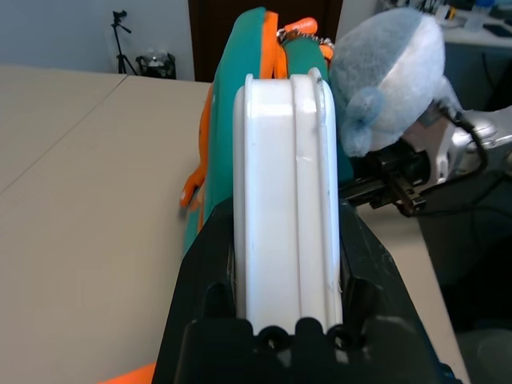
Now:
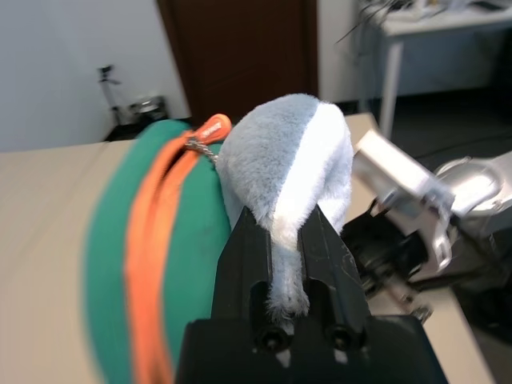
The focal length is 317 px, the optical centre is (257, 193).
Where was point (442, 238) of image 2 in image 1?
[443, 156]
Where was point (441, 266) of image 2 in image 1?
[438, 181]
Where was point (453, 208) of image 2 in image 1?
[458, 138]
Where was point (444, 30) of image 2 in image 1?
[456, 43]
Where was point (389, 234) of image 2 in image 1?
[405, 148]
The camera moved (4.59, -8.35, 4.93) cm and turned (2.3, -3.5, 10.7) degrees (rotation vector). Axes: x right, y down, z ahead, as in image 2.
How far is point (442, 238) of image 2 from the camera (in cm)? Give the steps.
In image 1: (443, 156)
Lens distortion: small
Corrected for the turn = (443, 156) rotated by (-2.3, 3.5, -10.7) degrees = (459, 131)
Disparity in y = 131 - 238 = -107 px
Pixels from centre = 131 - 193 = -62 px
Depth = (focal length · move down - pixels from centre · move ahead) / disparity = (317 · (-8.35) - (-62) · 4.93) / (-107) = (-2646.95 - (-305.66)) / (-107) = -2341.29 / (-107) = 21.9 cm
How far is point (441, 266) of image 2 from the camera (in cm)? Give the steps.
In image 1: (438, 181)
Lens distortion: small
Corrected for the turn = (438, 181) rotated by (-2.3, 3.5, -10.7) degrees = (459, 157)
Disparity in y = 157 - 266 = -109 px
Pixels from centre = 157 - 193 = -36 px
Depth = (focal length · move down - pixels from centre · move ahead) / disparity = (317 · (-8.35) - (-36) · 4.93) / (-109) = (-2646.95 - (-177.48)) / (-109) = -2469.47 / (-109) = 22.7 cm
